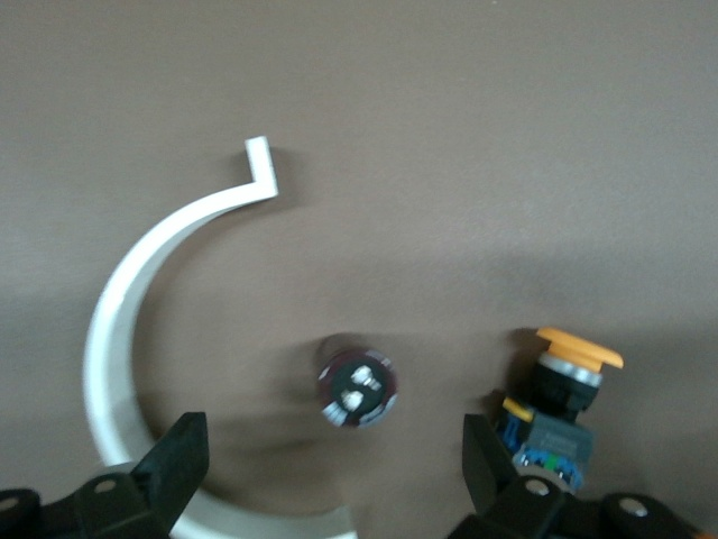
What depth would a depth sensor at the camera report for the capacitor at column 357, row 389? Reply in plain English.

The capacitor at column 357, row 389 sits 15.9 cm from the camera.

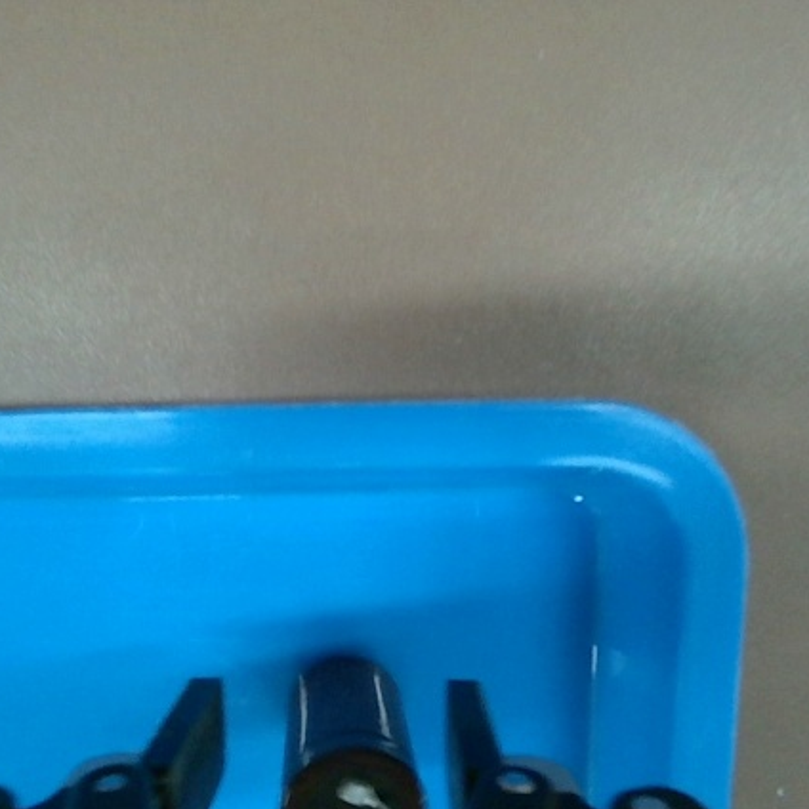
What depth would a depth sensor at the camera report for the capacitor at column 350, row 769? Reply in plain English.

The capacitor at column 350, row 769 sits 14.6 cm from the camera.

